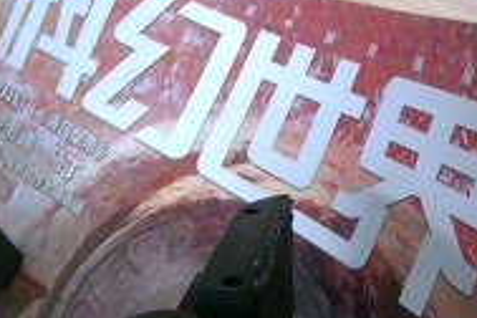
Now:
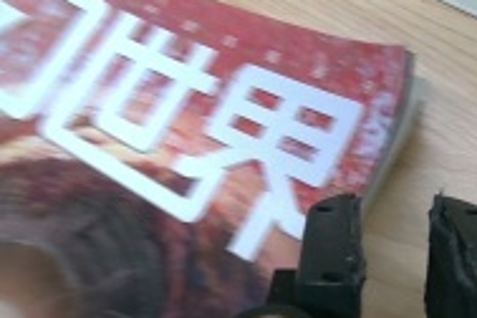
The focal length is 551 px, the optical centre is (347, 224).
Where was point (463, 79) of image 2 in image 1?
out of view
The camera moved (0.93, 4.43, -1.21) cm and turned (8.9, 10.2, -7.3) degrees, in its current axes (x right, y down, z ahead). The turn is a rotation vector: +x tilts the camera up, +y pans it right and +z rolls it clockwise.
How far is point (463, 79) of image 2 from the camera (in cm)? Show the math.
Same point in image 1: out of view, so can't triangulate
Depth by eye ≈ 13.8 cm
